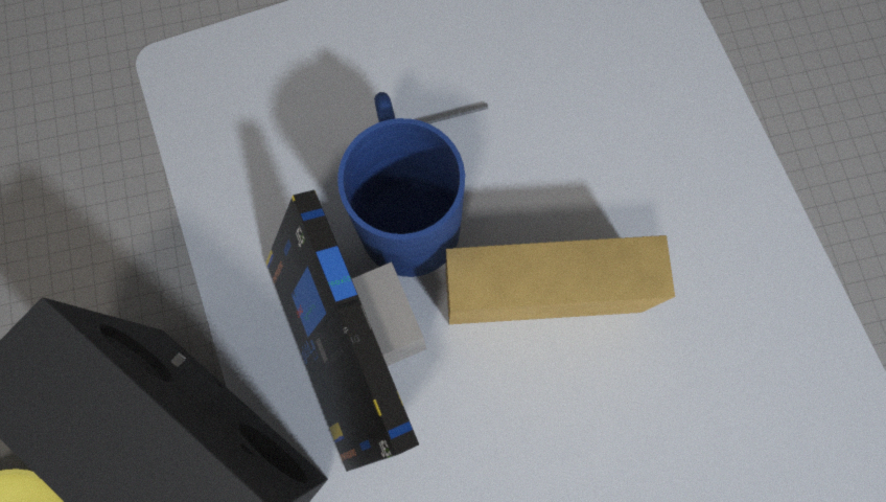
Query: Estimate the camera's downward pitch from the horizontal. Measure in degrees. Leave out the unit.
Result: 77
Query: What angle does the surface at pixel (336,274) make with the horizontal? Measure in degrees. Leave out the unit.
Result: 23
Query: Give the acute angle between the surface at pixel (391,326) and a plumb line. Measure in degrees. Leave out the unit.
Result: 90
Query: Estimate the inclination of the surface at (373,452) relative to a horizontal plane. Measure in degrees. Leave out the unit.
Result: 67
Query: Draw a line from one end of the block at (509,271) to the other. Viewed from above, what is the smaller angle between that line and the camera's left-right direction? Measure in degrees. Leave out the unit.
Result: 4
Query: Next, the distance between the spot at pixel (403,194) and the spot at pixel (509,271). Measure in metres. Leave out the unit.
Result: 0.12
